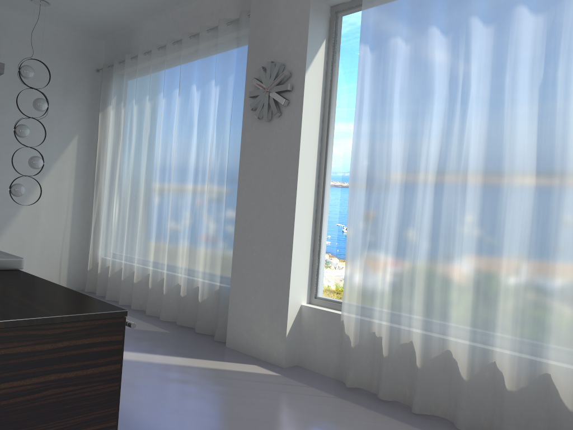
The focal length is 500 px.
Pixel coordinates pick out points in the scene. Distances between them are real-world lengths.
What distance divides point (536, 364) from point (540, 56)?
172 cm

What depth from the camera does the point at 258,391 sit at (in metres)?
3.40

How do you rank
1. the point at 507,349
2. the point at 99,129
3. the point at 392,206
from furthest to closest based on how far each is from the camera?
the point at 99,129
the point at 392,206
the point at 507,349

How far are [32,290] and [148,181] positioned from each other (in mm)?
4025

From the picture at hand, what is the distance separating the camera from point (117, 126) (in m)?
6.44

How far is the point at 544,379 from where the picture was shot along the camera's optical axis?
8.97ft

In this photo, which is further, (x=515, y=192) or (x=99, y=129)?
(x=99, y=129)

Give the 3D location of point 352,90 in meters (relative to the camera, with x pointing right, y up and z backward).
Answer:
(0.53, 1.00, -4.00)

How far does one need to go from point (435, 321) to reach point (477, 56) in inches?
66.0

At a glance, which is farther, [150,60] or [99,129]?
[99,129]

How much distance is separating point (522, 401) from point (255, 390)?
5.48ft

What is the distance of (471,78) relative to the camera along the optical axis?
3.12 m

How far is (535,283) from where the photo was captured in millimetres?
2754

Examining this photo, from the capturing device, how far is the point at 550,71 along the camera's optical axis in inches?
109

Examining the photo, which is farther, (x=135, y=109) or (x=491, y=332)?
(x=135, y=109)

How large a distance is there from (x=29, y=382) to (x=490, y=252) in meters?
2.48

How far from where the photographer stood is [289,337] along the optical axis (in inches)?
158

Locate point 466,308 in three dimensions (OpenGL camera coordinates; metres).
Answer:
(1.09, -0.56, -3.00)

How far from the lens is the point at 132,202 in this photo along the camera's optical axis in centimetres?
599

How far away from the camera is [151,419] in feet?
9.25

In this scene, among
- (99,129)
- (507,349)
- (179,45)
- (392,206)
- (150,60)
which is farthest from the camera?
(99,129)

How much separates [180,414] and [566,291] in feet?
7.44

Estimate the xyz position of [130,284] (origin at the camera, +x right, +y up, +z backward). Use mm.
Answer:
(-1878, -840, -5980)
